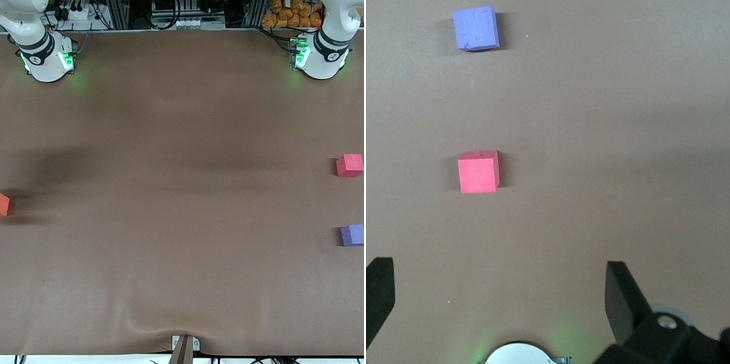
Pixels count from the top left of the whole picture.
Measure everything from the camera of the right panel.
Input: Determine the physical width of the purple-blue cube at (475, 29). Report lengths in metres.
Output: 0.068 metres
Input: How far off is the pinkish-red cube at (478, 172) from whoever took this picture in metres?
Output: 0.605 metres
